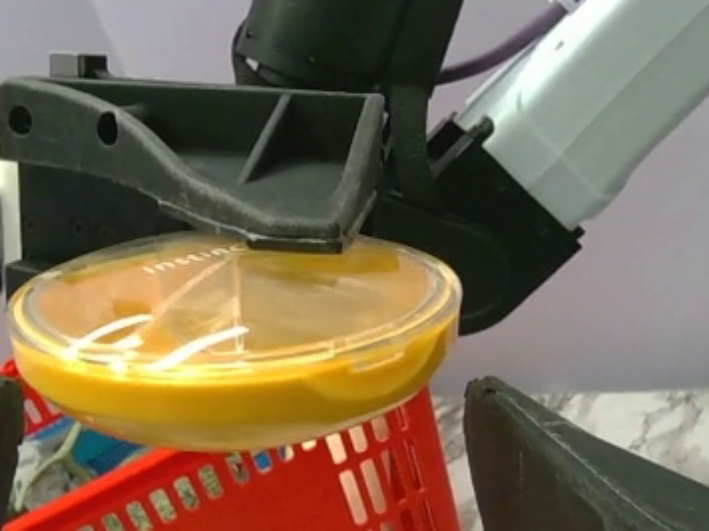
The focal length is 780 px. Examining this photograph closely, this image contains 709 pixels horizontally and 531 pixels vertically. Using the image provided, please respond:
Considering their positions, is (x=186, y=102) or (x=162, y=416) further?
(x=186, y=102)

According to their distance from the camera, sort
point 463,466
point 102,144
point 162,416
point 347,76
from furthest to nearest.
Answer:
point 463,466, point 347,76, point 102,144, point 162,416

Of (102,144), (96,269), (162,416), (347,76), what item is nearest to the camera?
(162,416)

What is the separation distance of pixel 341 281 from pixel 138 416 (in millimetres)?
44

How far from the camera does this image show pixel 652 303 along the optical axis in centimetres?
75.7

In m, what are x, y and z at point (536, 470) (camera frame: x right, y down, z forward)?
(0.026, 0.029, 0.112)

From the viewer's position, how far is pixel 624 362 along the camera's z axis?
795 mm

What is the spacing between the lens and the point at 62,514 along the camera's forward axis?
41.6 centimetres

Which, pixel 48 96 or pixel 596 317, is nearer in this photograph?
pixel 48 96

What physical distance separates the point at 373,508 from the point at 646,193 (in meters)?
0.390

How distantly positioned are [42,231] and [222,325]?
12.2 centimetres

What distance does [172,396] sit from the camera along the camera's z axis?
101mm

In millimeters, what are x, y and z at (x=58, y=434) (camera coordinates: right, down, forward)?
(-262, 150, 662)

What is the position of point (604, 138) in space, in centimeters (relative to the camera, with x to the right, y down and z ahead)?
(8.6, -4.4, 28.2)

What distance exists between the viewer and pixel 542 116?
0.911ft

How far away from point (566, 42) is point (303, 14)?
9.3cm

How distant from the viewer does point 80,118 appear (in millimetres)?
188

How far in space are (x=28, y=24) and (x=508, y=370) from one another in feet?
2.147

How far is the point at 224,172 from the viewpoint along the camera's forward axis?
169 mm

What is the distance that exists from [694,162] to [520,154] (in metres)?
0.467

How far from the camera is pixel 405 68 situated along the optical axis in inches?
10.43

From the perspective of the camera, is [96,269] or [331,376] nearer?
[331,376]

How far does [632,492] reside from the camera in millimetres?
93
